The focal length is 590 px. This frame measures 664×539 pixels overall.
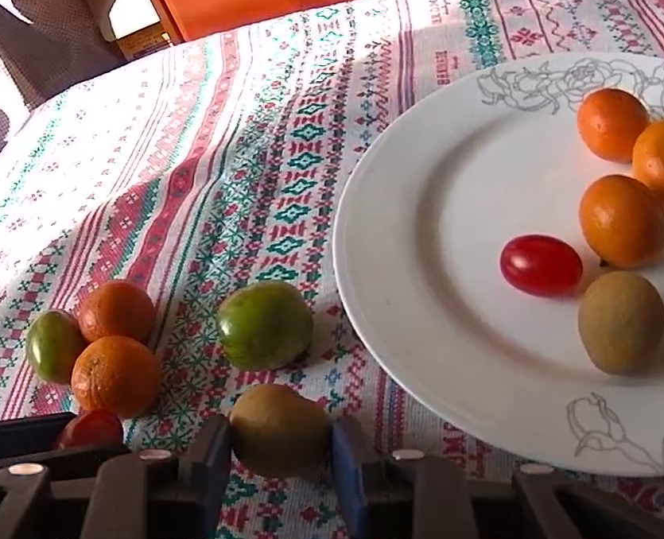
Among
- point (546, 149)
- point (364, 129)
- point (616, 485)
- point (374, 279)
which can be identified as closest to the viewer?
point (616, 485)

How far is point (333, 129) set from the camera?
28.3 cm

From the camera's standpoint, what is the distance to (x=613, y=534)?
72 mm

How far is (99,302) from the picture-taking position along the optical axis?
0.709 ft

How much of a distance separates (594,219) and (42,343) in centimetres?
20.6

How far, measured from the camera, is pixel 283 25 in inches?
14.33

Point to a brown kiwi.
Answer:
(281, 428)

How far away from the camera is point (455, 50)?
0.309 metres

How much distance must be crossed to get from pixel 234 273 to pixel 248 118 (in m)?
0.118

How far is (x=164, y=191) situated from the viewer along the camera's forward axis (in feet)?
0.968

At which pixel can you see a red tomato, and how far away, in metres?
(541, 266), 0.175 metres

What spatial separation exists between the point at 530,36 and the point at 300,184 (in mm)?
159

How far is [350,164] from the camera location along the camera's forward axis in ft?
0.873

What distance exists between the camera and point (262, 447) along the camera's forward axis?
0.448 feet

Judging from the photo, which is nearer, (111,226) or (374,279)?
(374,279)

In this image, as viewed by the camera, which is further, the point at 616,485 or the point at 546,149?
the point at 546,149

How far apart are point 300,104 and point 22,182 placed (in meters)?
0.211

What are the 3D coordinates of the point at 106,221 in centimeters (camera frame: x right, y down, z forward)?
(-11.7, -2.6, 29.3)

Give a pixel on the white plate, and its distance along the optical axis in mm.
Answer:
[428, 201], 225 mm

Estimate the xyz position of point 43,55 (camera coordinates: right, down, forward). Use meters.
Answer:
(-0.294, -0.227, 0.535)
